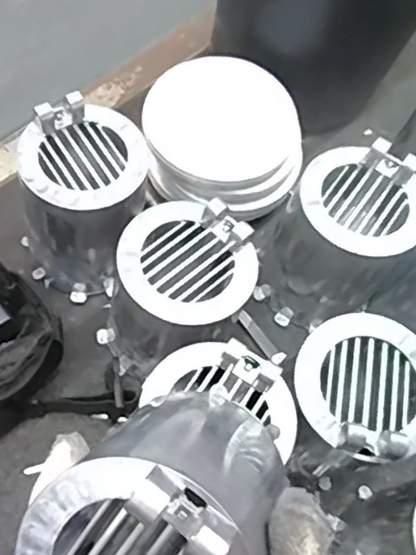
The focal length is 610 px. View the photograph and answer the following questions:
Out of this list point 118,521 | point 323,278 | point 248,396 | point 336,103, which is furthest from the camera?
point 336,103

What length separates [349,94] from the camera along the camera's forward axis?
1.886 feet

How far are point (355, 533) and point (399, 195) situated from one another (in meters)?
0.231

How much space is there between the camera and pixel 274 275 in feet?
1.593

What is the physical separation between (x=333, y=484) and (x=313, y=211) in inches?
7.81

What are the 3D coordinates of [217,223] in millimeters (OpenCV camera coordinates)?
(5, -34, 402)

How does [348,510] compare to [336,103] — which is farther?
[336,103]

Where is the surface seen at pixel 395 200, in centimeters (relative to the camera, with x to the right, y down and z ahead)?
(12.5, -5.1, 44.1)

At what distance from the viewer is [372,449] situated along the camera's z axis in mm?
351

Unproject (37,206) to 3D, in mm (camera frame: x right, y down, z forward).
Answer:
(-112, -46, 393)

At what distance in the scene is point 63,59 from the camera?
0.649 m

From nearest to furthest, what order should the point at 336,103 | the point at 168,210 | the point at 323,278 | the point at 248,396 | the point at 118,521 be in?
the point at 118,521 → the point at 248,396 → the point at 168,210 → the point at 323,278 → the point at 336,103

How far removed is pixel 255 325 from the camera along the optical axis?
1.618 feet

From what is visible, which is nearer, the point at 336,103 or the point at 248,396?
the point at 248,396

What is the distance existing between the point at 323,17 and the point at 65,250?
10.74 inches

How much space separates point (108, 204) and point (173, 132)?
0.130 meters

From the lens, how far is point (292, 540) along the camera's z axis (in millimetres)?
214

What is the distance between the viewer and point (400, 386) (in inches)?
14.77

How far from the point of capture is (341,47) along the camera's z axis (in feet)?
1.740

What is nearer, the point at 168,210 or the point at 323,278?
the point at 168,210

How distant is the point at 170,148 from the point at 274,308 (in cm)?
15.2

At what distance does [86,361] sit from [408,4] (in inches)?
14.45

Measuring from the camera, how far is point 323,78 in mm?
550
